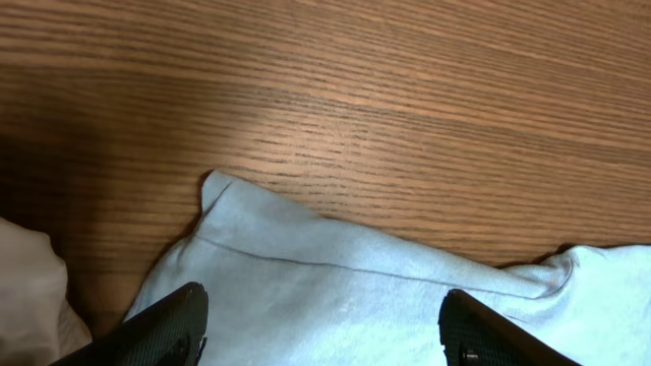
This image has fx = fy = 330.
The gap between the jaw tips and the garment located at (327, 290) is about 0.07 m.
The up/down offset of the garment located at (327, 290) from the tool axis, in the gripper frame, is 0.05 m down.
